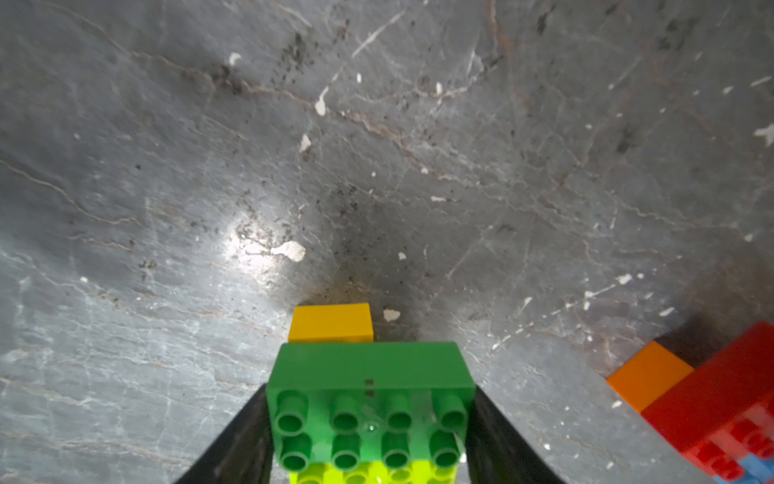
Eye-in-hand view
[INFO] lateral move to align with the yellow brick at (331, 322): Left by 18 mm.
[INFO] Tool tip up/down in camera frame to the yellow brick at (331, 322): Up.
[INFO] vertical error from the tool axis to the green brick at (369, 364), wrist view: Up by 7 mm.
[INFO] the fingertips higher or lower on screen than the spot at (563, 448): Higher.
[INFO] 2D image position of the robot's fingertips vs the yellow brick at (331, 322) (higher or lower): Lower.
